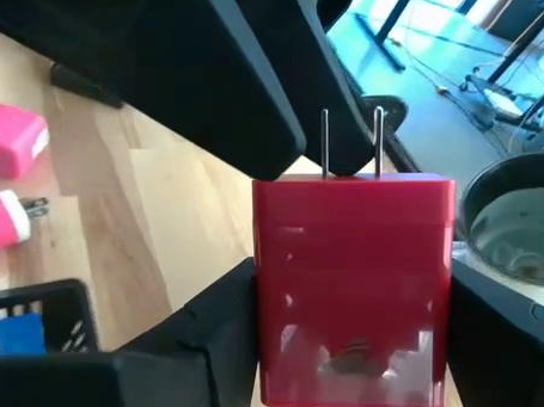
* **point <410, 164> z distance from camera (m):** 0.496
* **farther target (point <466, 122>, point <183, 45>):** point <466, 122>
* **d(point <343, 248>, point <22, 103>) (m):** 0.357
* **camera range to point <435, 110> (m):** 2.702
